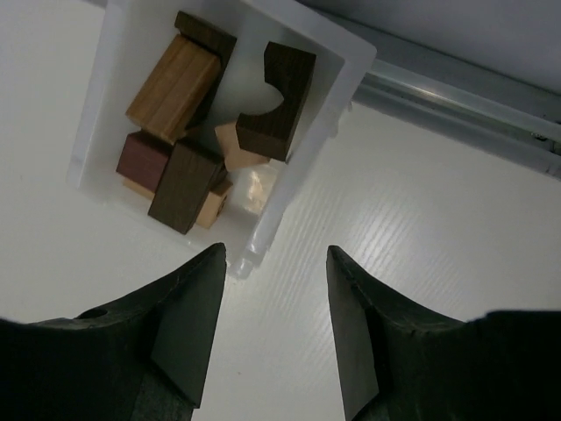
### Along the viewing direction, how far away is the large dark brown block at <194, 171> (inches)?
That's 8.5 inches.

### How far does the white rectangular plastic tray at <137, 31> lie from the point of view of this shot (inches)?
7.0 inches.

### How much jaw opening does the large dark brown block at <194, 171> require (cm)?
Just about 3.1 centimetres.

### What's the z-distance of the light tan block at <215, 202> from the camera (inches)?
Close to 9.4 inches.

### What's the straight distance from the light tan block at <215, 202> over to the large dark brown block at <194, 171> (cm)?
About 3.1 centimetres, straight-line.

